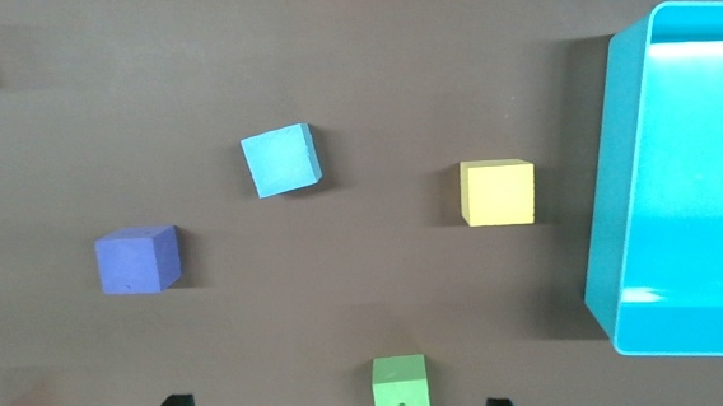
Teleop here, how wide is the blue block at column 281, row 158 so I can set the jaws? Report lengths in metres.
About 0.067 metres.
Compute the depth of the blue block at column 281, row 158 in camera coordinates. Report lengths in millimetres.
About 485 millimetres.
